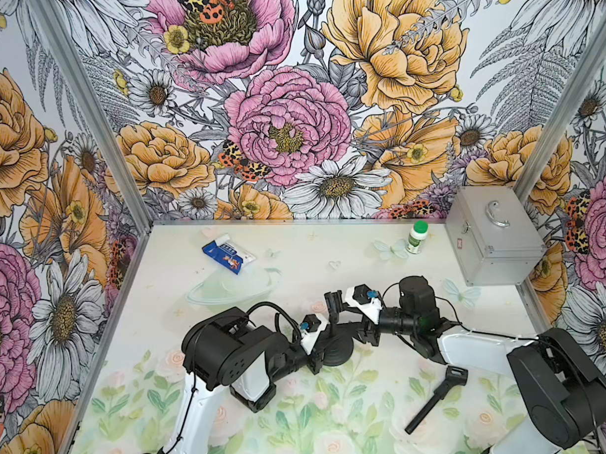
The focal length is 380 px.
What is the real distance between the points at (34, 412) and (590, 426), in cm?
97.1
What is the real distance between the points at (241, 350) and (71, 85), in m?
0.78
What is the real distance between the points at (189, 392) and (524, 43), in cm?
101.2
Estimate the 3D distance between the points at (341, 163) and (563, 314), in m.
0.73
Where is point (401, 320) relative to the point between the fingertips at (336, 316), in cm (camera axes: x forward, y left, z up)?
-8.0, -13.0, 0.6
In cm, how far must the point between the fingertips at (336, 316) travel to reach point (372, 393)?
20.3
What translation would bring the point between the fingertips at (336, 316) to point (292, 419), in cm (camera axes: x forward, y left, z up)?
-1.8, 10.0, -22.7
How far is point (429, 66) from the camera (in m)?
0.90
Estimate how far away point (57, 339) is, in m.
0.85
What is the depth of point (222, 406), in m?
0.86
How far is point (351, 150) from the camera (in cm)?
106.9
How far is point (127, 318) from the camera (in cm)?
102.7
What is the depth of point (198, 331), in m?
0.59
